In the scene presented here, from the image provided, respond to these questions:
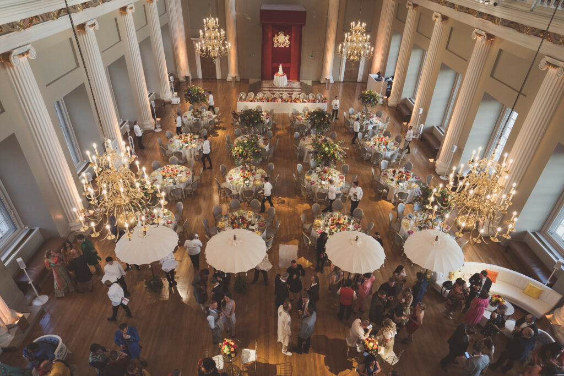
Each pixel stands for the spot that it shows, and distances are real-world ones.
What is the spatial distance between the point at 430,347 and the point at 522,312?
2657 mm

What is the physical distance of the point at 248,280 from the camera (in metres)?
8.92

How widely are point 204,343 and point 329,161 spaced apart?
270 inches

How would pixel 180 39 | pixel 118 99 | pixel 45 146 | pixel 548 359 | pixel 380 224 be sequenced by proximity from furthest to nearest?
pixel 180 39
pixel 118 99
pixel 380 224
pixel 45 146
pixel 548 359

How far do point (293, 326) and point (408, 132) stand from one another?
31.4 feet

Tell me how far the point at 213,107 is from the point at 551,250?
49.0 ft

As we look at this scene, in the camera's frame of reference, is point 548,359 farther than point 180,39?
No

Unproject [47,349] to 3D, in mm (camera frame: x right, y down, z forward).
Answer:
(-4420, 3054, 6445)

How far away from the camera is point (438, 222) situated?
9609mm

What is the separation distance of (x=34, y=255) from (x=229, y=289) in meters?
5.08

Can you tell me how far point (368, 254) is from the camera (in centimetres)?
721

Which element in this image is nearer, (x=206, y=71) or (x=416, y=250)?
(x=416, y=250)

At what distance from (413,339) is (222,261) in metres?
4.62

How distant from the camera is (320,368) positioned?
276 inches

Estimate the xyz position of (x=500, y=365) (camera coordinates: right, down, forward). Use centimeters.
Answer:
(453, 368, 707)

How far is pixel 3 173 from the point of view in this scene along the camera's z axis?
8219 mm

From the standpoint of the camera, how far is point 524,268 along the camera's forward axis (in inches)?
368

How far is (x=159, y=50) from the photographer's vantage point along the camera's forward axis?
1734cm

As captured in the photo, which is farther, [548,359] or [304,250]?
[304,250]

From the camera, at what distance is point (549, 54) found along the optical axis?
324 inches

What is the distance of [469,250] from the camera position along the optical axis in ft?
33.0

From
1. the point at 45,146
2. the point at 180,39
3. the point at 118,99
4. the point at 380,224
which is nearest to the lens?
the point at 45,146

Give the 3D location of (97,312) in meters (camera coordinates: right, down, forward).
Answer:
(-4.28, 2.90, 7.93)
